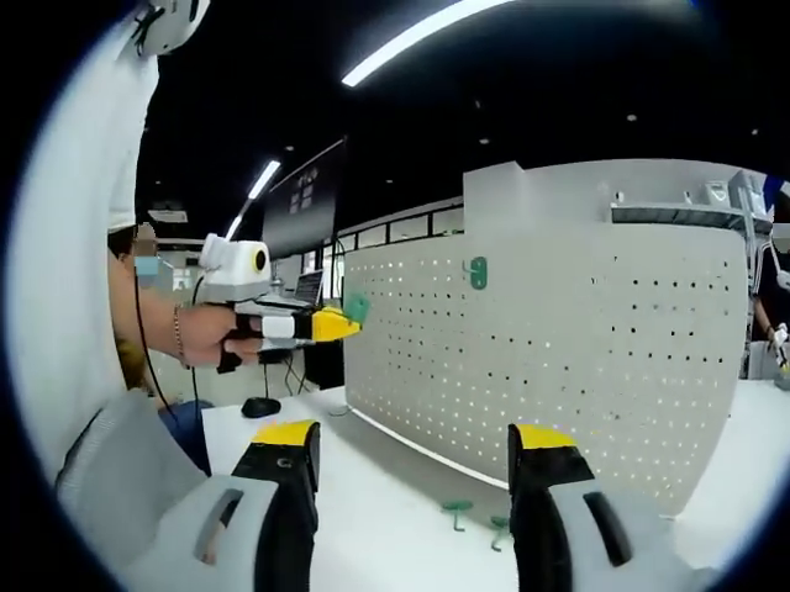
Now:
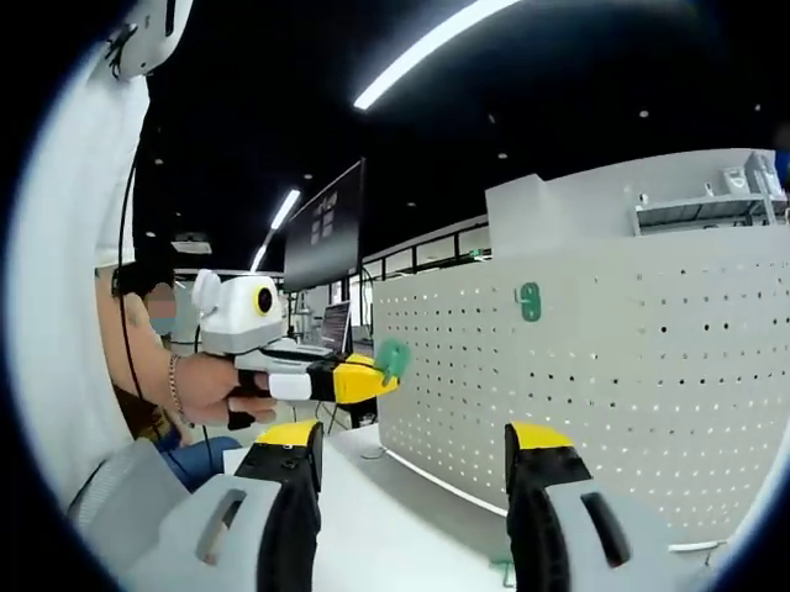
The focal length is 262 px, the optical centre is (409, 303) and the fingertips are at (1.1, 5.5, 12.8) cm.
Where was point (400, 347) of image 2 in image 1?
[363, 301]
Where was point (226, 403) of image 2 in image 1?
[221, 345]
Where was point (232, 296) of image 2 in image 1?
[237, 255]
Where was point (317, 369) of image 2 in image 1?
[300, 314]
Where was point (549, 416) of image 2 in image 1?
[503, 373]
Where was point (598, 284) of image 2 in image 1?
[557, 259]
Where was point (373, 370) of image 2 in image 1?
[342, 317]
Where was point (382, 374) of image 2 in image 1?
[348, 319]
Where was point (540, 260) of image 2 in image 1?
[502, 236]
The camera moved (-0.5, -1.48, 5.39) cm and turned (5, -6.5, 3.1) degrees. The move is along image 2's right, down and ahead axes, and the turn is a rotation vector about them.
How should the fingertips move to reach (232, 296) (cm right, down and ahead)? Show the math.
Same point in image 1: (237, 255)
Lens distortion: too large to triangulate
Depth ≈ 18.2 cm
Right of the camera ≈ -14.8 cm
Down from the camera ≈ -0.6 cm
Offset = (right, down, depth) − fingertips = (-14.8, -0.6, 18.2) − (1.1, 5.5, 12.8) = (-15.9, -6.1, 5.4) cm
Is that point where the fingertips would close? no
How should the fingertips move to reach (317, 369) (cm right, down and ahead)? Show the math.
Same point in image 1: (300, 314)
Lens distortion: too large to triangulate
Depth ≈ 18.1 cm
Right of the camera ≈ -6.8 cm
Down from the camera ≈ 4.9 cm
Offset = (right, down, depth) − fingertips = (-6.8, 4.9, 18.1) − (1.1, 5.5, 12.8) = (-7.9, -0.6, 5.3) cm
Is that point where the fingertips would close? no
